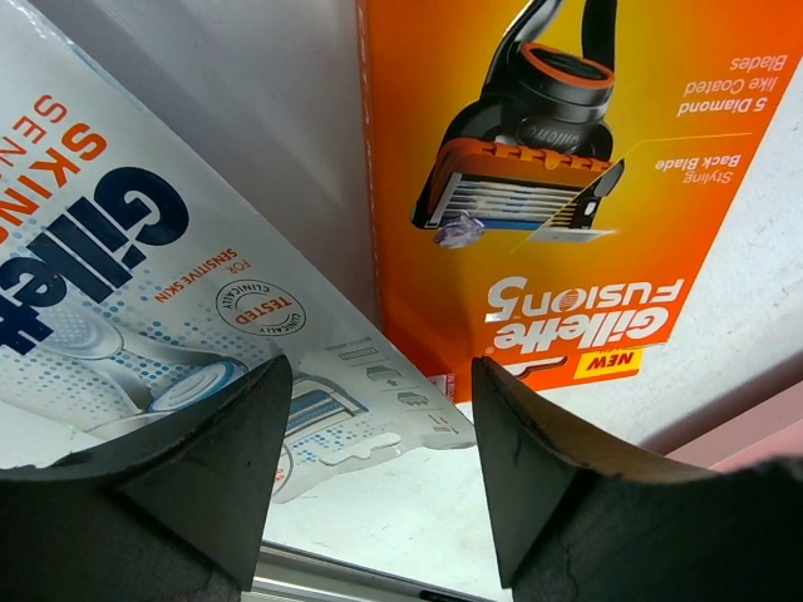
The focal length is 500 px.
Input: Is 40 millimeters more than the distance from the fingertips to the orange Gillette blister card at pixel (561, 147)?
Output: no
